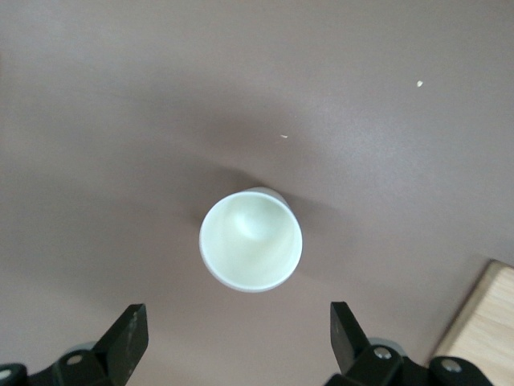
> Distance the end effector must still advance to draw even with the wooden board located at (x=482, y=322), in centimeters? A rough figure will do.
12 cm
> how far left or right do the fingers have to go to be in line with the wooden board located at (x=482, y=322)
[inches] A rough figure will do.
right 9 in
